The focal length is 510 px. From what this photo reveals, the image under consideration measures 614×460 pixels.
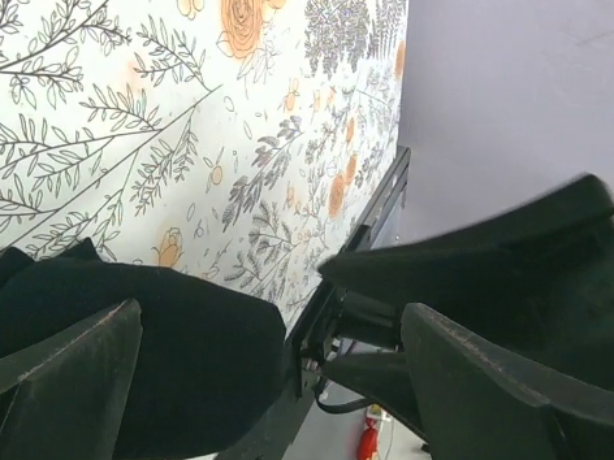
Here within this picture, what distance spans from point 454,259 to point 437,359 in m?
0.109

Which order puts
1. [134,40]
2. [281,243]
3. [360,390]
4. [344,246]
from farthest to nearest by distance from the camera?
1. [344,246]
2. [281,243]
3. [360,390]
4. [134,40]

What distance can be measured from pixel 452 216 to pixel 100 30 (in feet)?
2.073

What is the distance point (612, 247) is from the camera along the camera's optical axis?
8.30 inches

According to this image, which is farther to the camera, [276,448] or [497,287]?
[276,448]

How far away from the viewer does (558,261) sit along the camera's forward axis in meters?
0.224

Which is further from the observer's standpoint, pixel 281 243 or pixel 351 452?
pixel 351 452

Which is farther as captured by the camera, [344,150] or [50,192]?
[344,150]

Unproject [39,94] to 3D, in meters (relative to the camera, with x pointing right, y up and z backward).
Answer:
(-0.075, 0.038, -0.140)

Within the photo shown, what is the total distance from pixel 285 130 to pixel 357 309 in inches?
8.49

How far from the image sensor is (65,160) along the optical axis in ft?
0.500

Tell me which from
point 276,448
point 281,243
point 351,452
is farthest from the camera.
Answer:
point 351,452

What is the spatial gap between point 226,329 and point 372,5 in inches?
13.77

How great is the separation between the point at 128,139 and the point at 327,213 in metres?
0.256

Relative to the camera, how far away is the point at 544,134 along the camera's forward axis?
2.045 ft

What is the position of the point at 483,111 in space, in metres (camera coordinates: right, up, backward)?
(0.212, 0.143, -0.634)

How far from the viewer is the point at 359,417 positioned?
80.5cm

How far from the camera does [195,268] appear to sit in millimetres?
238

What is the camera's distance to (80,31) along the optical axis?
149 millimetres

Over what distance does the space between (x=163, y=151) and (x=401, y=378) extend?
0.417ft

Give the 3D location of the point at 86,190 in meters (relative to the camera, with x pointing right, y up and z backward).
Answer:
(-0.072, 0.013, -0.163)

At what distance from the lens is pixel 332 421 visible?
60.7 centimetres

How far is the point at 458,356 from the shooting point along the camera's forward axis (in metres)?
0.107
